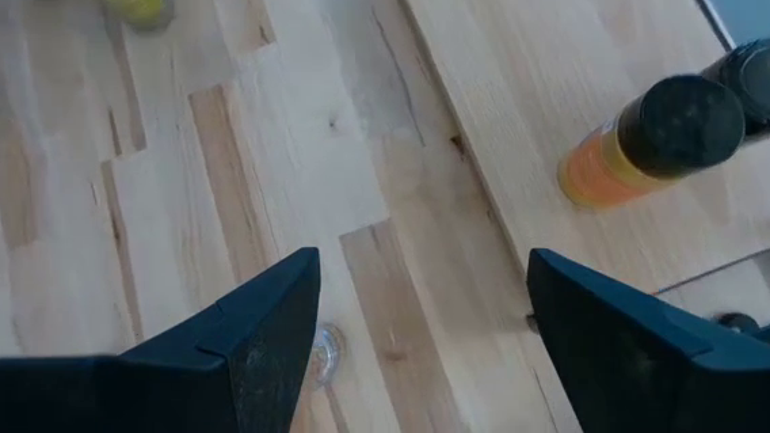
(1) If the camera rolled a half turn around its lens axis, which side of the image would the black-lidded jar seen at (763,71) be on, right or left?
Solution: Left
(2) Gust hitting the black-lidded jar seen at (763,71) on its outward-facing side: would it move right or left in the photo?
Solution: Left
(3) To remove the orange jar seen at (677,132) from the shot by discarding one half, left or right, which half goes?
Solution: Right
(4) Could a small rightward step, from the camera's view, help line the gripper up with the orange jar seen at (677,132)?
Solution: Yes
